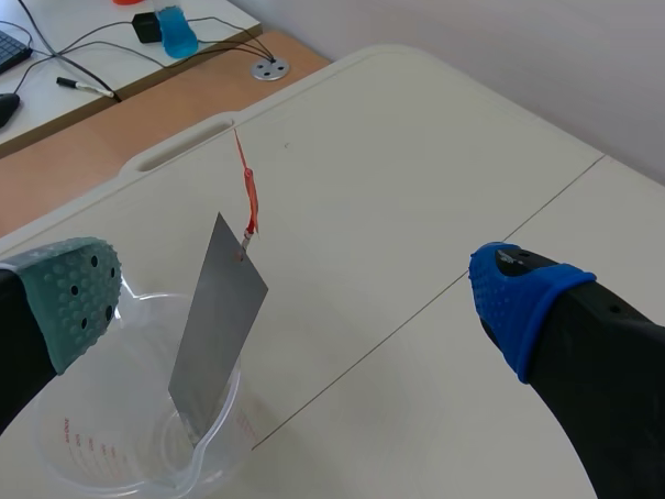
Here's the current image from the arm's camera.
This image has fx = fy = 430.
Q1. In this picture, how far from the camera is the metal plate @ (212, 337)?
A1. 20.1 centimetres

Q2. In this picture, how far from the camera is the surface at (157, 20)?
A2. 86.2 centimetres

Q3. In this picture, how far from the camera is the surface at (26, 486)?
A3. 25.0 centimetres

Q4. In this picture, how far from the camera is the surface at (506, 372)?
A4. 26.9 centimetres

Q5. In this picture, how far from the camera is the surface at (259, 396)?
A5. 27.1 centimetres

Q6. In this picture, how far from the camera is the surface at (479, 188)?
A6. 35.4 centimetres

